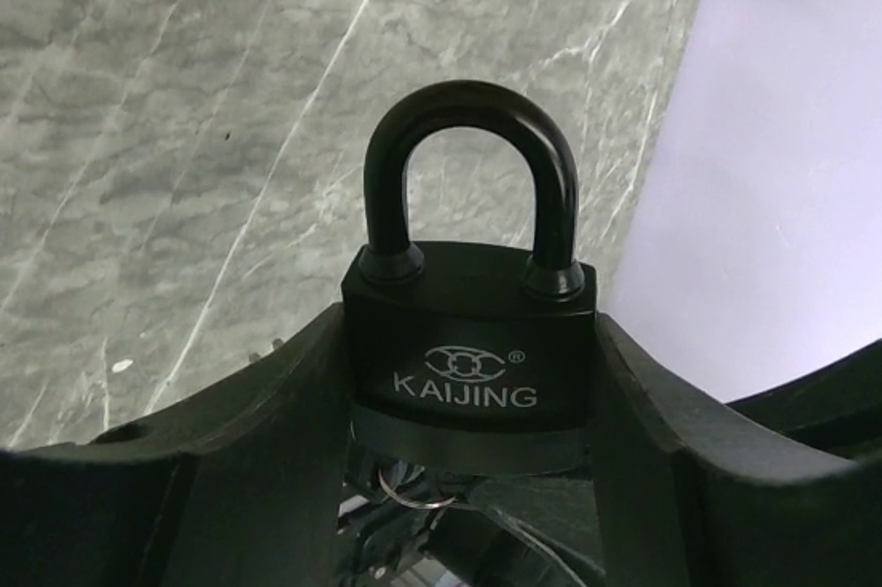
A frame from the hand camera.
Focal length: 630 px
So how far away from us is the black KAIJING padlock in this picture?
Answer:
0.125 m.
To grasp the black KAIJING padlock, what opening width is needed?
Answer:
0.052 m.
